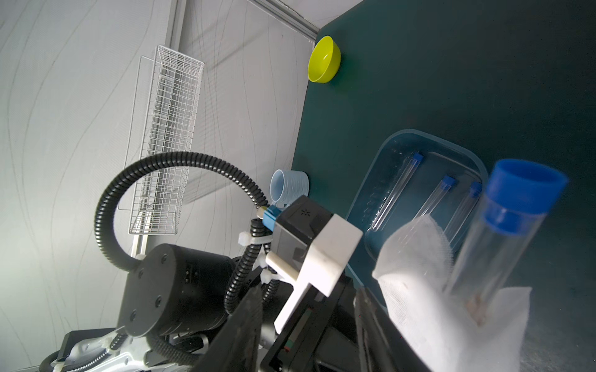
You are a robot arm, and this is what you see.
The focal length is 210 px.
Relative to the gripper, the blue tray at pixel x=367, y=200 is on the right.
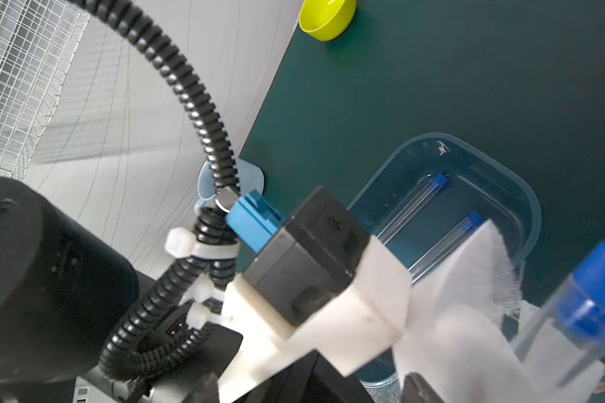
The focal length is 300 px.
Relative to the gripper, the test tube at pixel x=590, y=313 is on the right.
